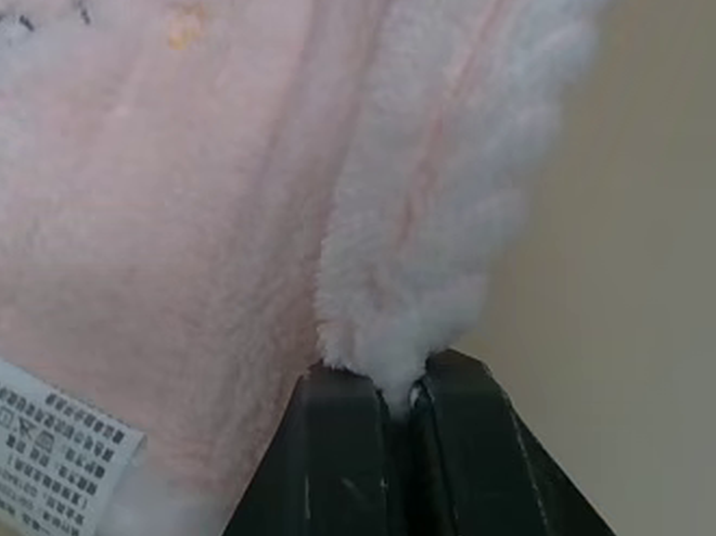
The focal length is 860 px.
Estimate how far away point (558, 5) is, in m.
0.088
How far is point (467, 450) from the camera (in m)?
0.070
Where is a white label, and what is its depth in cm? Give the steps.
Pixel: (44, 456)
Opposite edges: (0, 515), (63, 394)
Span in the image = √((63 − 0)² + (515 − 394)²) = 136 px
True span ≈ 1.7 cm
Distance = focal length × true span ÷ span in the image = 860 × 1.7 ÷ 136 = 10.8 cm
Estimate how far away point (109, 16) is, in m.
0.132
